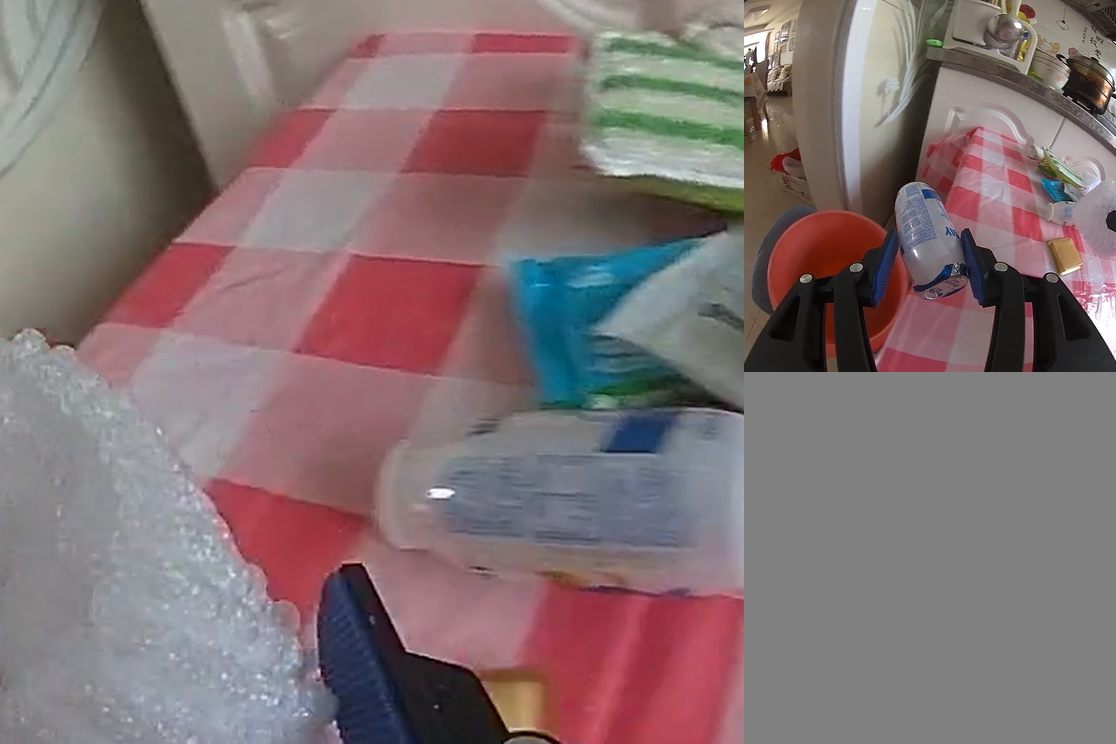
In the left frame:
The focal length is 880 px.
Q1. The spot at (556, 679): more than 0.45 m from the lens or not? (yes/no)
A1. no

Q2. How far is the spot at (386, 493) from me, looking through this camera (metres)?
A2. 0.228 m

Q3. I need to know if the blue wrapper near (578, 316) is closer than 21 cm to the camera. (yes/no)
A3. no

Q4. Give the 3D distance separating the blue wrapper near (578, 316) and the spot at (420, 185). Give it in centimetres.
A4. 12.8 cm

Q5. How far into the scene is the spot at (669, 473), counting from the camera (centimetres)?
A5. 17.8 cm

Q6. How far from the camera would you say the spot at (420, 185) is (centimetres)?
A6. 37.0 cm

